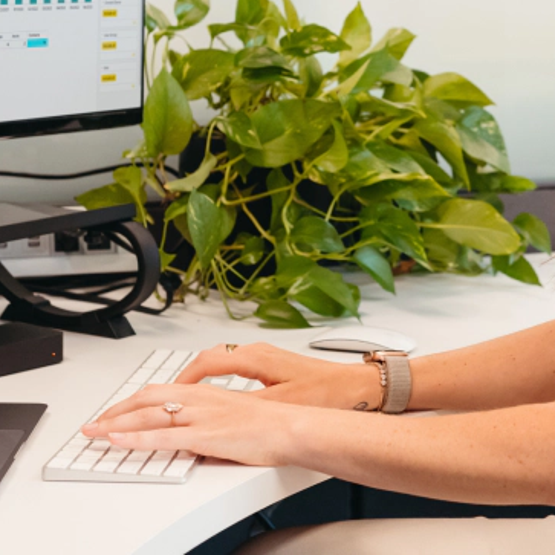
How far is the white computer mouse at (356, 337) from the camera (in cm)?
122.8
